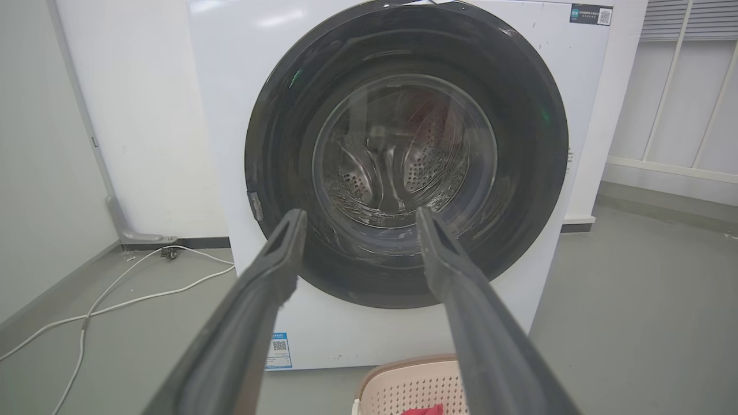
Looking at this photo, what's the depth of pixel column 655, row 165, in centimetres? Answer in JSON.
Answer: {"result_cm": 139.4}
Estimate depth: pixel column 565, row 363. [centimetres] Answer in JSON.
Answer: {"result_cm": 66.2}
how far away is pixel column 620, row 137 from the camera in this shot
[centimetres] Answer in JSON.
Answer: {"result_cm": 146.2}
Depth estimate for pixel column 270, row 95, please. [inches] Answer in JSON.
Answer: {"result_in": 15.0}
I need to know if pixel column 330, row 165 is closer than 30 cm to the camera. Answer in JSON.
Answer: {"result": false}
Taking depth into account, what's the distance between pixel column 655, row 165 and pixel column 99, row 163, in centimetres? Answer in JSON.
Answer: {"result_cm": 251.0}
